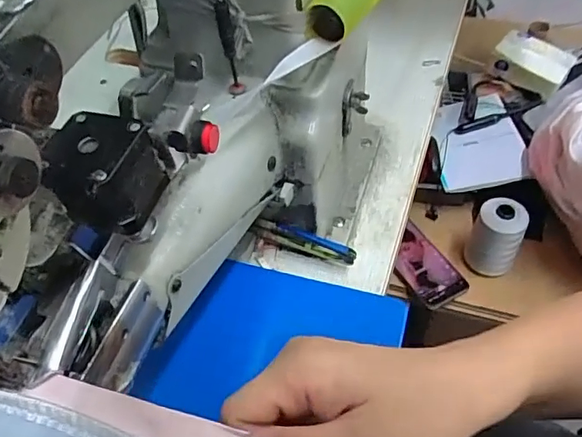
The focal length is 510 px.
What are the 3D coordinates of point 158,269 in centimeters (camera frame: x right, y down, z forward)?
(-8.3, 3.2, 31.9)

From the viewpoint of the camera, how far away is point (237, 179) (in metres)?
0.389

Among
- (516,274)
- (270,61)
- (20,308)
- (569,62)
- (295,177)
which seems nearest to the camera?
(20,308)

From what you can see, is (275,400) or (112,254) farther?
(112,254)

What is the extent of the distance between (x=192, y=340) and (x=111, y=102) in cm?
37.4

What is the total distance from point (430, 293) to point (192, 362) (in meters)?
0.408

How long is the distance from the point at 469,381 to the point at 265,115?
0.806ft

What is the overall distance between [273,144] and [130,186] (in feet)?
0.613

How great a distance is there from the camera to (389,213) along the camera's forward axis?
0.543m

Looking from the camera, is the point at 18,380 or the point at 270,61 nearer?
the point at 18,380

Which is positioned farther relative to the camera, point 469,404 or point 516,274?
point 516,274

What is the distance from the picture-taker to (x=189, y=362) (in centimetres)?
46.2

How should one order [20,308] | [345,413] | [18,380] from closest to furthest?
[345,413]
[18,380]
[20,308]

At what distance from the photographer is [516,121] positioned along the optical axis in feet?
2.879

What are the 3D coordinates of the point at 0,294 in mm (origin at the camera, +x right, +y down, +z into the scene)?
(-117, 31, 206)

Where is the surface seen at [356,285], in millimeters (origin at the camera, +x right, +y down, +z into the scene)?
(61, 64, 483)

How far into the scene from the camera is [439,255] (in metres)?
0.785

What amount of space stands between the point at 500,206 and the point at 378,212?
250mm

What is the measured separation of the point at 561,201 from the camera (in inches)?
26.86

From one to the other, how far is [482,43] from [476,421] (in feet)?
3.504

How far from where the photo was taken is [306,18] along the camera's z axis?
1.212 feet

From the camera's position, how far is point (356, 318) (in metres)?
0.462

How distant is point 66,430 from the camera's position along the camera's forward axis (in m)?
0.226
